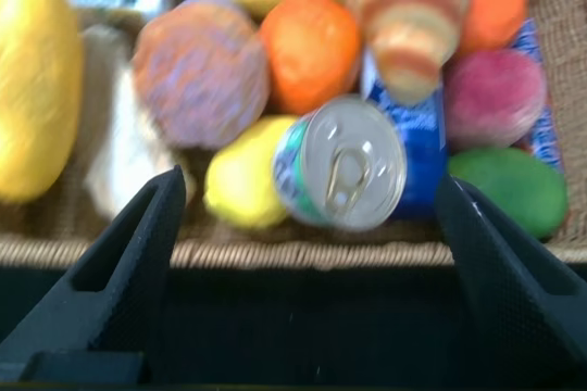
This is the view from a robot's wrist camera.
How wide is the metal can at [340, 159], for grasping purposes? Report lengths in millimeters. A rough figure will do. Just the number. 62
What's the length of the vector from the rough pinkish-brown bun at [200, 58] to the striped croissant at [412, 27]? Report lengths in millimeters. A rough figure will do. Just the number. 108
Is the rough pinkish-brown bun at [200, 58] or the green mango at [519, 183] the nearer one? rough pinkish-brown bun
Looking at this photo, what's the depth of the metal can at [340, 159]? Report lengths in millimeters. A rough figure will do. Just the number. 163
